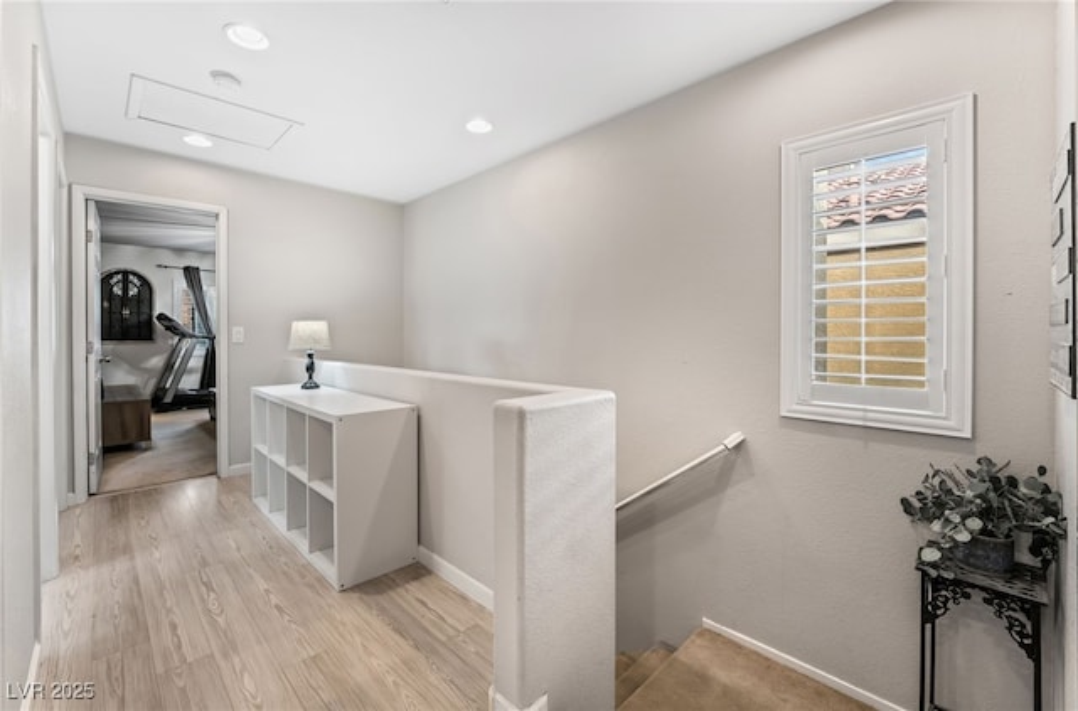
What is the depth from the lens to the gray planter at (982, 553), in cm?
140.6
